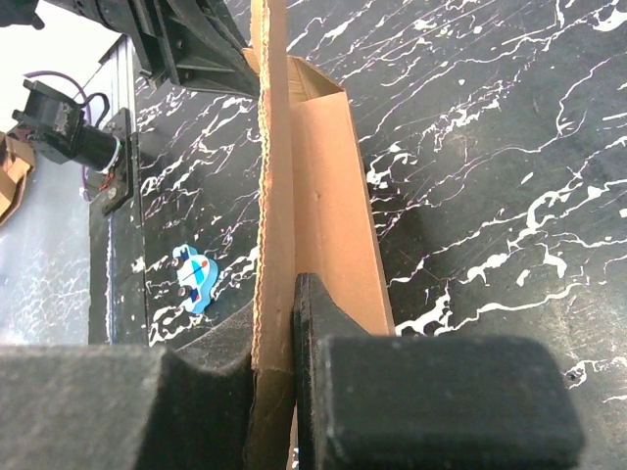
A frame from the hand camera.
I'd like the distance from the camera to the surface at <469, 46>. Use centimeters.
About 31.6 centimeters
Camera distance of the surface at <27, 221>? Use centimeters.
About 78.1 centimeters
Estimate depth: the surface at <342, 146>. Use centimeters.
About 24.6 centimeters
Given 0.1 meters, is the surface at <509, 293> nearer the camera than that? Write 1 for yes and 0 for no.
0
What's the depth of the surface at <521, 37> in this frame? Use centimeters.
About 29.2 centimeters
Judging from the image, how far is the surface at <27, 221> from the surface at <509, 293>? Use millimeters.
About 893 millimeters
